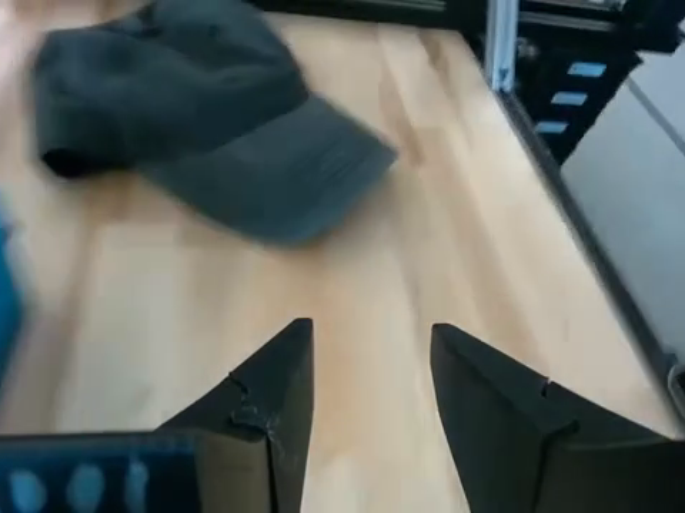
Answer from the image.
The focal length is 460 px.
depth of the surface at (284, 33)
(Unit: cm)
roughly 44.4 cm
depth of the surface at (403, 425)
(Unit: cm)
roughly 22.9 cm
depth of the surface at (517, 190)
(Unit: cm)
roughly 35.8 cm
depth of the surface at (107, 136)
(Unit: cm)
roughly 27.9 cm
